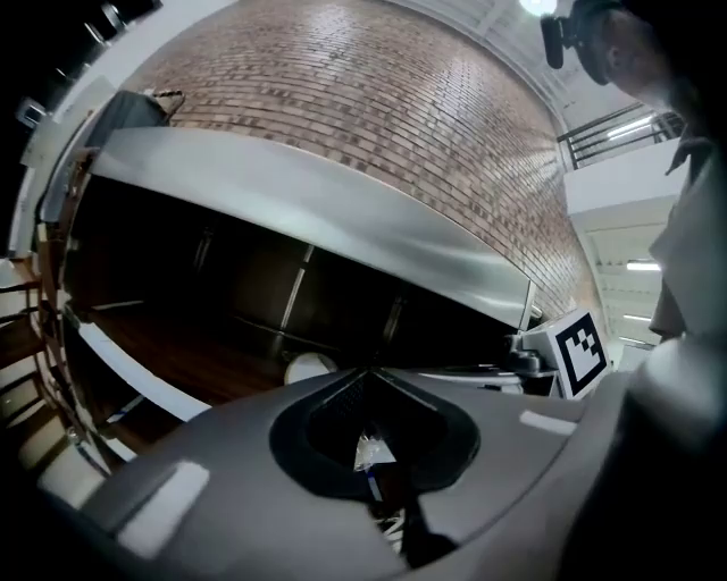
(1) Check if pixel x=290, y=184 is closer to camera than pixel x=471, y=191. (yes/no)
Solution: yes
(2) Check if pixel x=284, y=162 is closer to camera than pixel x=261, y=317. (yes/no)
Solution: yes
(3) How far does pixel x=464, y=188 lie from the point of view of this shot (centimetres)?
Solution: approximately 76.0cm
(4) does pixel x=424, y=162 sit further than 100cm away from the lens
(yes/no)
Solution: no
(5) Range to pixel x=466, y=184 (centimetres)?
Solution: approximately 76.3cm
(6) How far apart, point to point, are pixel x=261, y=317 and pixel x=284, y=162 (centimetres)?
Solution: approximately 51.2cm
